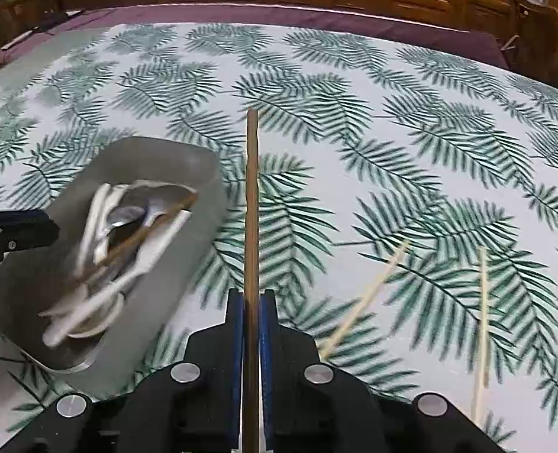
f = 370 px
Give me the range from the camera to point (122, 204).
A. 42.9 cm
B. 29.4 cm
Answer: B
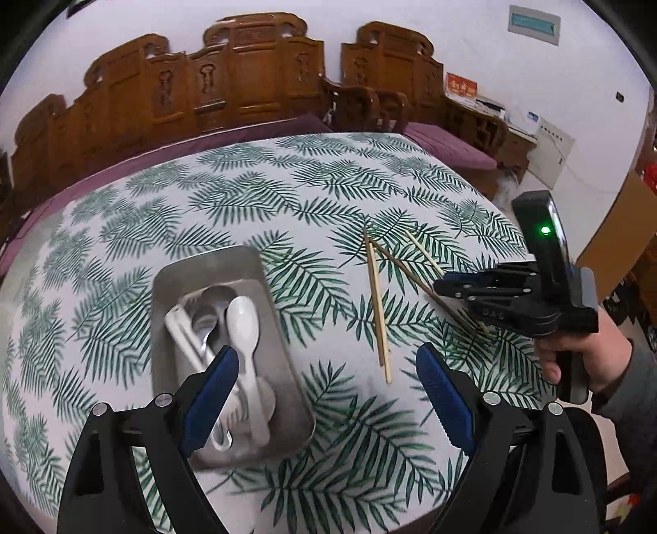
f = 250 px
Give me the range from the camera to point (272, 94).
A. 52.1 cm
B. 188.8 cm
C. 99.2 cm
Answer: C
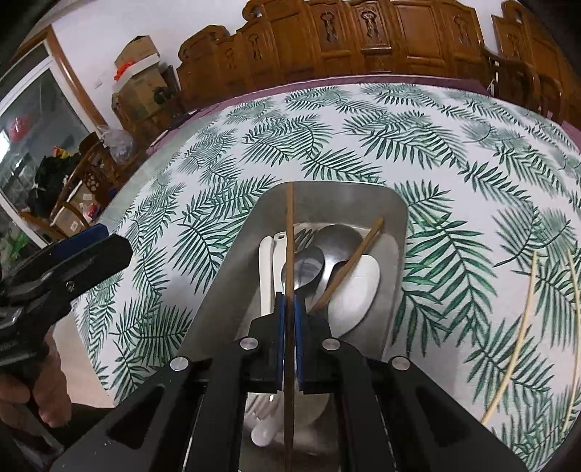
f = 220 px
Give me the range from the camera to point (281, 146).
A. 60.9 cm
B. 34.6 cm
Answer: B
